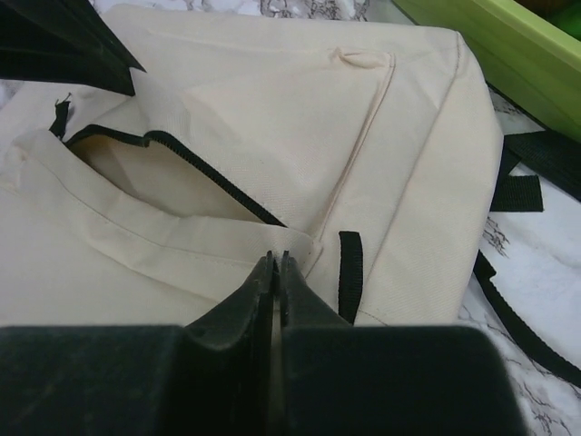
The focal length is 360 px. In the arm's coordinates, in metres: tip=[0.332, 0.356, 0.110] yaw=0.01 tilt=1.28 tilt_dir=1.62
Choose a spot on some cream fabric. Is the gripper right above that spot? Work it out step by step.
Cream fabric: at (349, 126)
Where the gripper would land: (290, 285)
Offset right in the picture: about 0.037 m
Offset up in the picture: about 0.094 m
Picture right, in the arm's axes = (cos(yaw), sin(yaw)) = (cos(0.01), sin(0.01)) = (1.000, 0.010)
Picture up, in the arm's axes = (-sin(yaw), cos(yaw)) = (-0.010, 1.000)
Move = offset right * picture right + offset up * picture up = 0.037 * (1.000, 0.010) + 0.094 * (-0.010, 1.000) = (0.036, 0.094) m
Goal = tip + move = (0.332, 0.356) + (0.036, 0.094) = (0.368, 0.450) m
Length of the move = sqrt(0.036^2 + 0.094^2) = 0.101 m
Lined up (within 0.02 m)? 0.101 >= 0.02, so no
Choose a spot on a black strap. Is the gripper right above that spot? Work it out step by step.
Black strap: at (351, 249)
Where the gripper would land: (290, 285)
Offset right in the picture: about 0.032 m
Offset up in the picture: about 0.014 m
Picture right, in the arm's axes = (cos(yaw), sin(yaw)) = (cos(0.01), sin(0.01)) = (1.000, 0.010)
Picture up, in the arm's axes = (-sin(yaw), cos(yaw)) = (-0.010, 1.000)
Move = offset right * picture right + offset up * picture up = 0.032 * (1.000, 0.010) + 0.014 * (-0.010, 1.000) = (0.032, 0.014) m
Goal = tip + move = (0.332, 0.356) + (0.032, 0.014) = (0.364, 0.370) m
Length of the move = sqrt(0.032^2 + 0.014^2) = 0.035 m
Lined up (within 0.02 m)? 0.035 >= 0.02, so no
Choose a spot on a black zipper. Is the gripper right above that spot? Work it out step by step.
Black zipper: at (160, 136)
Where the gripper would land: (290, 285)
Offset right in the picture: about -0.055 m
Offset up in the picture: about 0.063 m
Picture right, in the arm's axes = (cos(yaw), sin(yaw)) = (cos(0.01), sin(0.01)) = (1.000, 0.010)
Picture up, in the arm's axes = (-sin(yaw), cos(yaw)) = (-0.010, 1.000)
Move = offset right * picture right + offset up * picture up = -0.055 * (1.000, 0.010) + 0.063 * (-0.010, 1.000) = (-0.056, 0.062) m
Goal = tip + move = (0.332, 0.356) + (-0.056, 0.062) = (0.276, 0.418) m
Length of the move = sqrt((-0.056)^2 + 0.062^2) = 0.084 m
Lined up (within 0.02 m)? 0.084 >= 0.02, so no
